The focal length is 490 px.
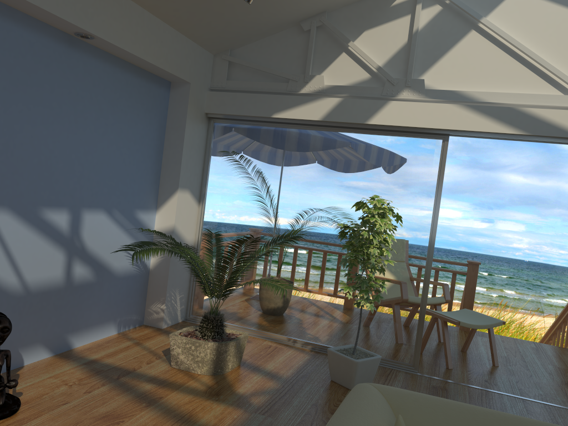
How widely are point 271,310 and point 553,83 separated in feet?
9.75

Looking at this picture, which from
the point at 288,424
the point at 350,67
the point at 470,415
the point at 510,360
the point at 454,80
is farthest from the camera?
the point at 510,360

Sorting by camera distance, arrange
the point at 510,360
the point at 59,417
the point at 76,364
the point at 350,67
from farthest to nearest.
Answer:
1. the point at 510,360
2. the point at 350,67
3. the point at 76,364
4. the point at 59,417

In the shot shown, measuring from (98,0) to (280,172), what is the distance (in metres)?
2.03

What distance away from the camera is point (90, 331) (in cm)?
381

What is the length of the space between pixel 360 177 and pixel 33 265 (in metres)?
2.61

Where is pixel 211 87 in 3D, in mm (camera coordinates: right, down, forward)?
(-689, -1188, 4649)

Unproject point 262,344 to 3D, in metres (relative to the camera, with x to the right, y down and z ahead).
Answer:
(-0.19, 1.15, 4.32)

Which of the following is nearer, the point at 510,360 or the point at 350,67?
the point at 350,67

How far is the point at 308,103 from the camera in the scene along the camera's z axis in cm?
428

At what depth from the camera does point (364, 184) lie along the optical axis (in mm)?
4242

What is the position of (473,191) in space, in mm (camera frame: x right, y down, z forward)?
(3881, -436, 10049)

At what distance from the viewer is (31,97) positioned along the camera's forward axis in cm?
302

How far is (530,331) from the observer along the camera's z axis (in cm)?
968

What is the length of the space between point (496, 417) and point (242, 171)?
3.31 meters

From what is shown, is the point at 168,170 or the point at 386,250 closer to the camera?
the point at 386,250

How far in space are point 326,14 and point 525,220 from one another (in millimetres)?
7225

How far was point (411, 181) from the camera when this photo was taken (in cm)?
411

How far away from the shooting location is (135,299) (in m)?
4.30

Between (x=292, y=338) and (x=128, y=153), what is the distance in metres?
2.14

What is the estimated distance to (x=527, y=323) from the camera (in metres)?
9.70

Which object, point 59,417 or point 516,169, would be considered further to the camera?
point 516,169

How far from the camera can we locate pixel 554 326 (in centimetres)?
674
